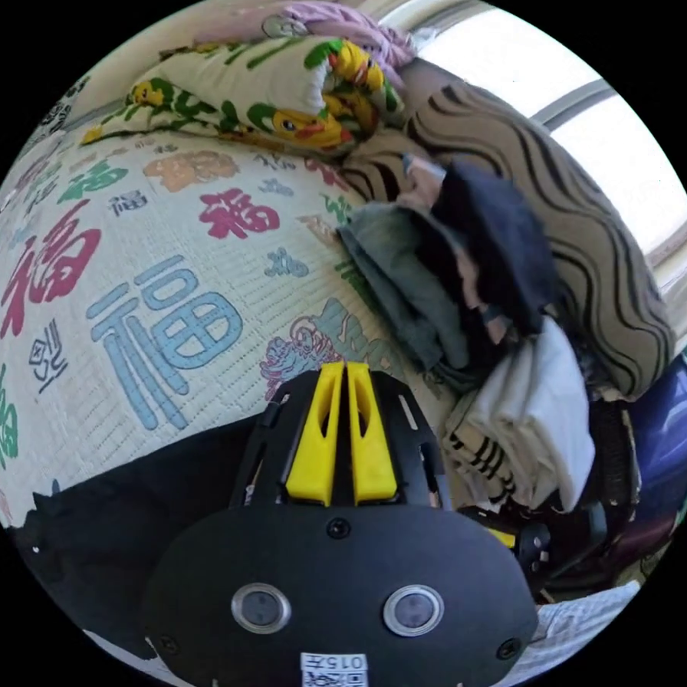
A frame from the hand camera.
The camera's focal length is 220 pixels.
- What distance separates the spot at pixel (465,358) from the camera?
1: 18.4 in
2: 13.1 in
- 2
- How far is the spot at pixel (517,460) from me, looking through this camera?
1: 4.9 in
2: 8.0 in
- 2
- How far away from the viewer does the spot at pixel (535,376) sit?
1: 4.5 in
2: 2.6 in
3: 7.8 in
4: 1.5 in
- 3
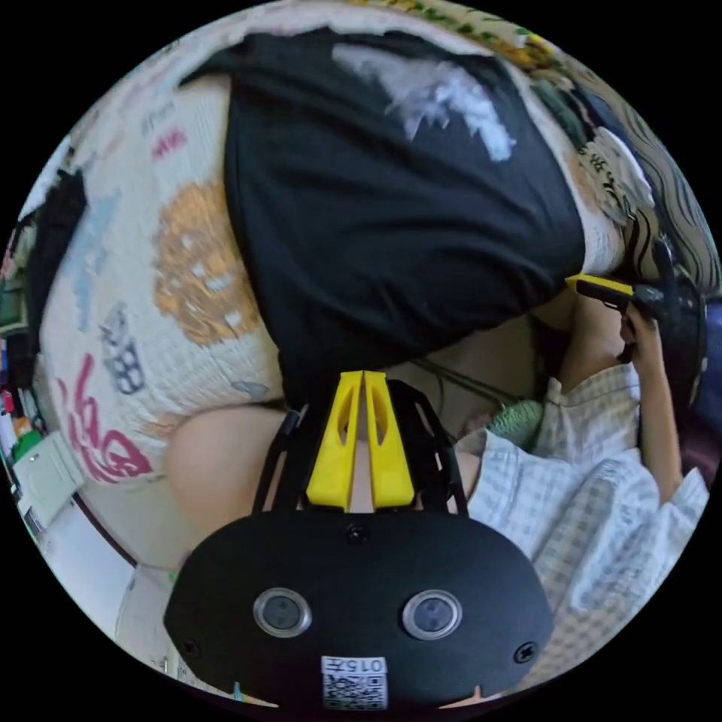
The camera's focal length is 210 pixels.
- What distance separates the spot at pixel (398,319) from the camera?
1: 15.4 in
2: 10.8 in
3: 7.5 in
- 3
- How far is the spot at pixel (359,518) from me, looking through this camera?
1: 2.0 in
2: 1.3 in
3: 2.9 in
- 1
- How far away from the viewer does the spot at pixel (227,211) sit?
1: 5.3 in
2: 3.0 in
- 1
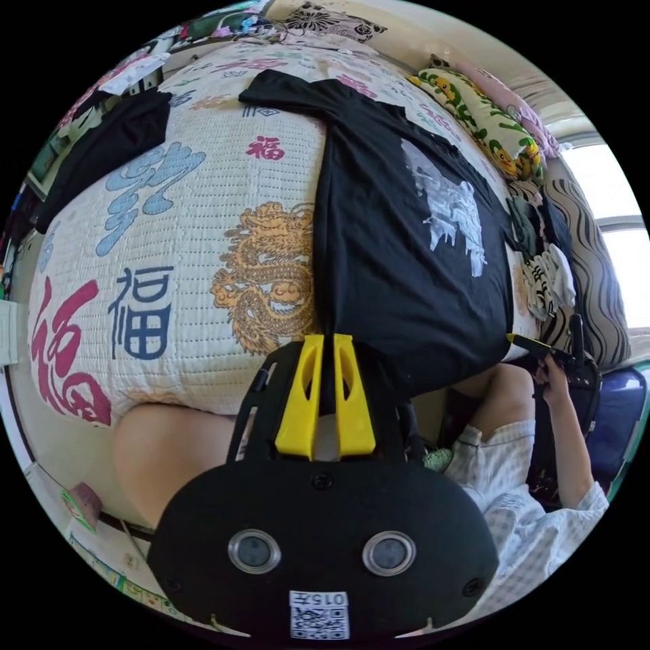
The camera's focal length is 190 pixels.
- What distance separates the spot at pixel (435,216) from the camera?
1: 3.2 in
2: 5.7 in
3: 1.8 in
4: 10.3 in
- 4
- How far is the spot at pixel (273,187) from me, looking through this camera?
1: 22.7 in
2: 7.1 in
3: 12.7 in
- 2
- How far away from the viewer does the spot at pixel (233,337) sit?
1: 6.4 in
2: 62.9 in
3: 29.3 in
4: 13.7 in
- 1
